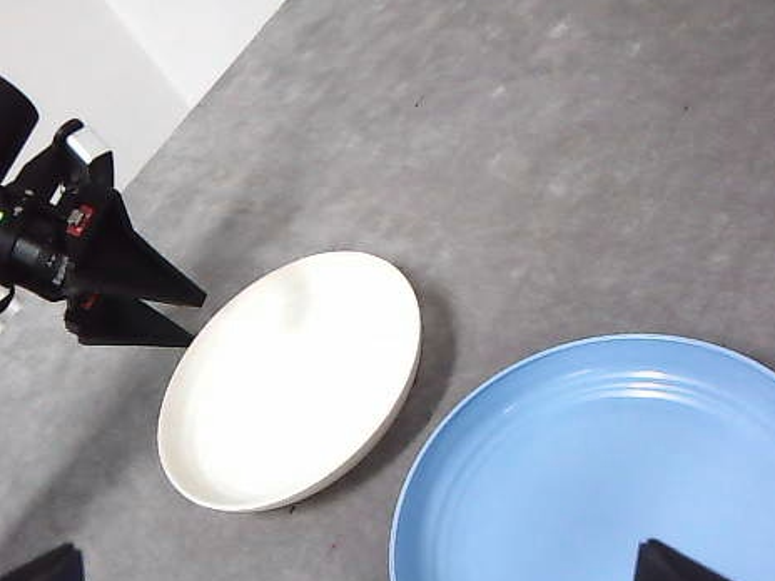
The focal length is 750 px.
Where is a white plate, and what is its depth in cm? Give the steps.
Location: (291, 383)
Edges: (182, 492), (400, 274)
Apparent span = sqrt((400 - 182)**2 + (492 - 274)**2) = 308 px
True span ~ 19.3 cm
Distance from the camera = focal length * true span / apparent span = 750 * 19.3 / 308 = 47.0 cm
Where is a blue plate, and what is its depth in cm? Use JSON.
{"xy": [607, 444], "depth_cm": 36.4}
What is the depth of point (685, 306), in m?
0.39
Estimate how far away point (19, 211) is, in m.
0.44
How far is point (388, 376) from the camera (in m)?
0.46
